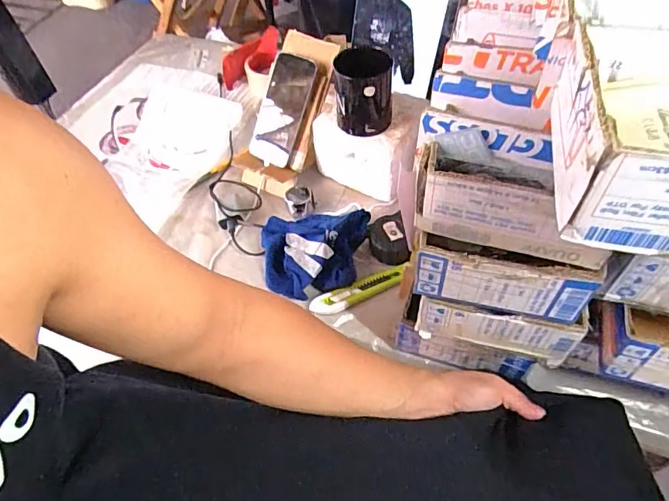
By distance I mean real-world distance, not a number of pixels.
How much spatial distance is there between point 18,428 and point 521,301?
0.381 metres

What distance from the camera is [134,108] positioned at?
992mm

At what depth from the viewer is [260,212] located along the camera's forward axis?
2.500 ft

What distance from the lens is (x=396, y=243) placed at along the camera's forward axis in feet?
2.175

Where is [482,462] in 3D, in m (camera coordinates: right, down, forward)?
(0.131, 0.188, 0.413)

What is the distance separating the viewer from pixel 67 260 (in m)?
0.231

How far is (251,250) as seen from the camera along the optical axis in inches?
28.23

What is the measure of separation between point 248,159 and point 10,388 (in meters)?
0.629

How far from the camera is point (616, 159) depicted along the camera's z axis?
0.240 m

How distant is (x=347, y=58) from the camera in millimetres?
637

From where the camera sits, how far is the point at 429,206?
0.379 metres

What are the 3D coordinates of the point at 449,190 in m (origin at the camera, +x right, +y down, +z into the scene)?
(0.087, -0.045, 0.354)

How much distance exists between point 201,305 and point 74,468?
17.7cm

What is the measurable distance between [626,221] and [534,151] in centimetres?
11.9

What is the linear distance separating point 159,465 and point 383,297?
1.172 ft

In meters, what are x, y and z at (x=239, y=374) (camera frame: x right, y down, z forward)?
(-0.080, 0.104, 0.395)

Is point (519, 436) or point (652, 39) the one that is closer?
point (652, 39)

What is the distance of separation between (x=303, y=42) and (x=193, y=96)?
0.991 feet

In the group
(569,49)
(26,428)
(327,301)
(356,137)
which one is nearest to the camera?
(26,428)

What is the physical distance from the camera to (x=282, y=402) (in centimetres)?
41.8

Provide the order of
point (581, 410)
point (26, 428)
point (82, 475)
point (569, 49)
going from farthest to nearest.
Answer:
1. point (581, 410)
2. point (82, 475)
3. point (569, 49)
4. point (26, 428)

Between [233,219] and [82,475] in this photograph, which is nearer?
[82,475]

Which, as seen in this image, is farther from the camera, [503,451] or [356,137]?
[356,137]
